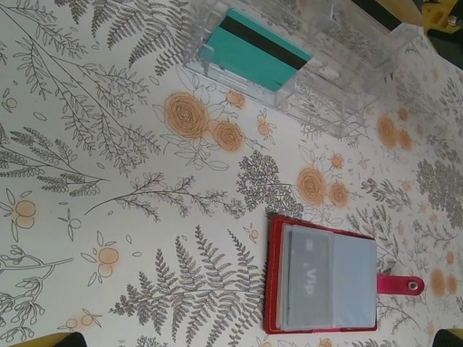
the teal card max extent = 8cm.
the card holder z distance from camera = 34cm.
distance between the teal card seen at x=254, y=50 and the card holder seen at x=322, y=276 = 21cm.
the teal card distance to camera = 30cm.
